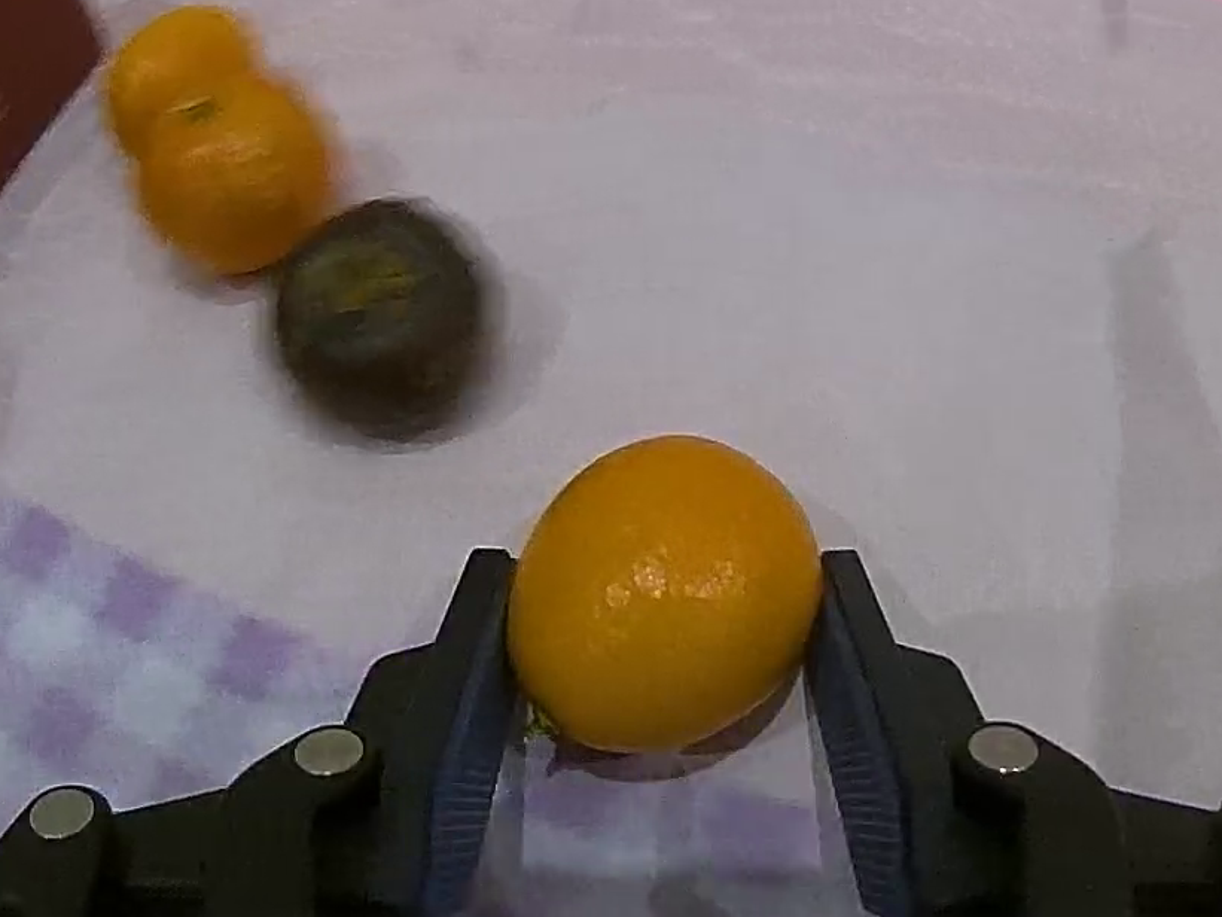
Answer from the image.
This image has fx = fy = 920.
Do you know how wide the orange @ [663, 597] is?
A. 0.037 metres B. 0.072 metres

A.

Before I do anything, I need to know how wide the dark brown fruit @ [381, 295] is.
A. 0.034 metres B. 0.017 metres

A.

